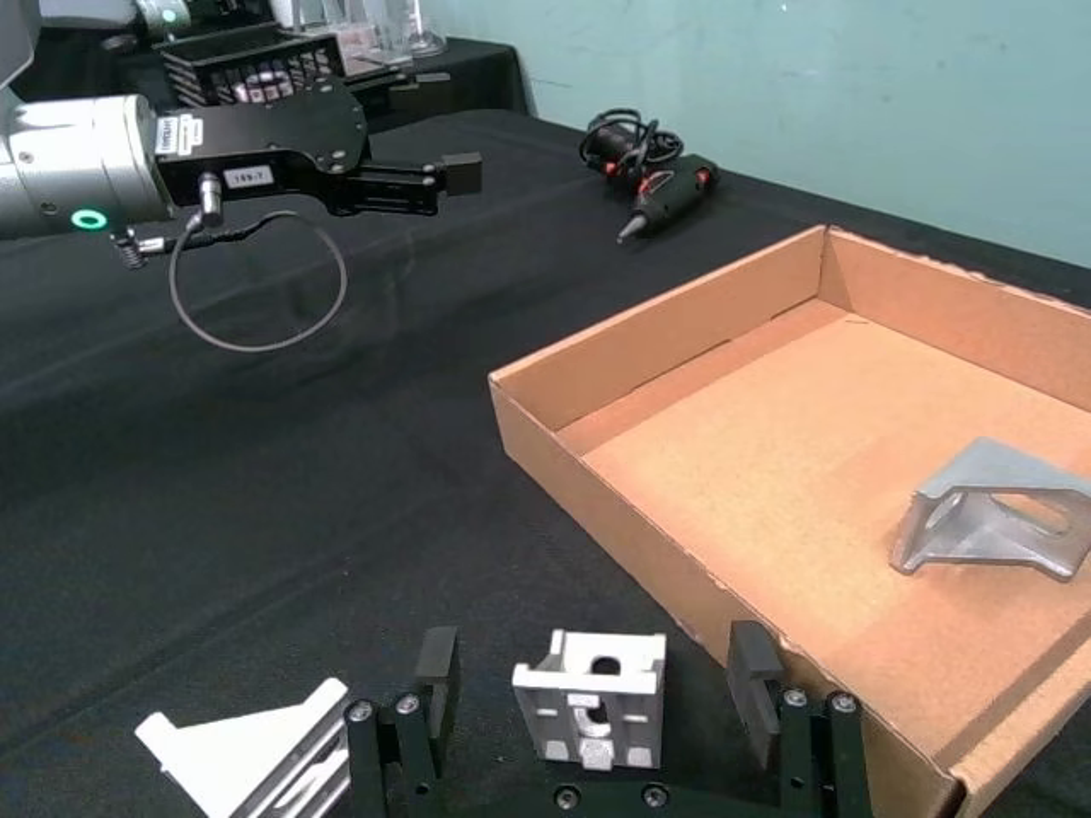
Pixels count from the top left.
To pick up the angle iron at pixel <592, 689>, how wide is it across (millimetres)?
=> About 35 mm
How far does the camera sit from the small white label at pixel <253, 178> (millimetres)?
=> About 320 mm
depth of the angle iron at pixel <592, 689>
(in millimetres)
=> About 158 mm
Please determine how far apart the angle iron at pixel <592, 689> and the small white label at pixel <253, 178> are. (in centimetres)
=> About 28.4 cm
